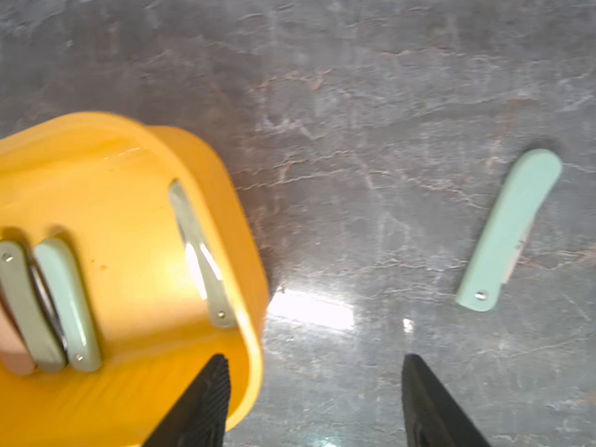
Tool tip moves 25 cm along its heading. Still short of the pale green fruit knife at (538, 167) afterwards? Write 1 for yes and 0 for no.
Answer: 0
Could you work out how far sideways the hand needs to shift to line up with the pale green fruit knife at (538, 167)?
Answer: My estimate is 12.2 cm right.
